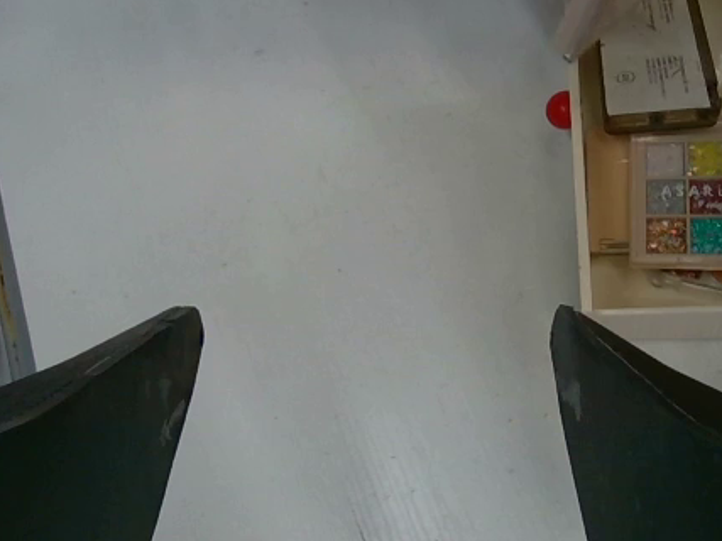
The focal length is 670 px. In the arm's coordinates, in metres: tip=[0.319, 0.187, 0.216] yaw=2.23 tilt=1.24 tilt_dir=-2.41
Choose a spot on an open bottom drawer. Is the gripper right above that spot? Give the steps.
Open bottom drawer: pixel (707, 322)
Going straight down, the gripper lands at: (472, 419)
Offset right in the picture ≈ 0.106 m
Offset up in the picture ≈ 0.033 m
Picture right, in the arm's axes = (cos(yaw), sin(yaw)) = (cos(2.23), sin(2.23)) = (-0.612, 0.790)
Picture up, in the arm's axes = (-sin(yaw), cos(yaw)) = (-0.790, -0.612)
Move = offset right * picture right + offset up * picture up = 0.106 * (-0.612, 0.790) + 0.033 * (-0.790, -0.612) = (-0.091, 0.064) m
Goal = tip + move = (0.319, 0.187) + (-0.091, 0.064) = (0.228, 0.251) m
Length of the move = sqrt((-0.091)^2 + 0.064^2) = 0.111 m
Lined up (within 0.02 m)? 0.111 >= 0.02, so no
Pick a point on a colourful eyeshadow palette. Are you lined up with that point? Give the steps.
Colourful eyeshadow palette: pixel (707, 193)
Going straight down, the gripper lands at: (472, 419)
Offset right in the picture ≈ 0.116 m
Offset up in the picture ≈ 0.095 m
Picture right, in the arm's axes = (cos(yaw), sin(yaw)) = (cos(2.23), sin(2.23)) = (-0.612, 0.790)
Picture up, in the arm's axes = (-sin(yaw), cos(yaw)) = (-0.790, -0.612)
Move = offset right * picture right + offset up * picture up = 0.116 * (-0.612, 0.790) + 0.095 * (-0.790, -0.612) = (-0.146, 0.034) m
Goal = tip + move = (0.319, 0.187) + (-0.146, 0.034) = (0.173, 0.221) m
Length of the move = sqrt((-0.146)^2 + 0.034^2) = 0.150 m
Lined up (within 0.02 m)? 0.150 >= 0.02, so no
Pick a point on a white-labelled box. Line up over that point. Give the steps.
White-labelled box: pixel (656, 61)
Going straight down, the gripper lands at: (472, 419)
Offset right in the picture ≈ 0.101 m
Offset up in the picture ≈ 0.163 m
Picture right, in the arm's axes = (cos(yaw), sin(yaw)) = (cos(2.23), sin(2.23)) = (-0.612, 0.790)
Picture up, in the arm's axes = (-sin(yaw), cos(yaw)) = (-0.790, -0.612)
Move = offset right * picture right + offset up * picture up = 0.101 * (-0.612, 0.790) + 0.163 * (-0.790, -0.612) = (-0.191, -0.020) m
Goal = tip + move = (0.319, 0.187) + (-0.191, -0.020) = (0.128, 0.167) m
Length of the move = sqrt((-0.191)^2 + (-0.020)^2) = 0.192 m
Lined up to begin with (within 0.02 m)? 0.192 >= 0.02, so no
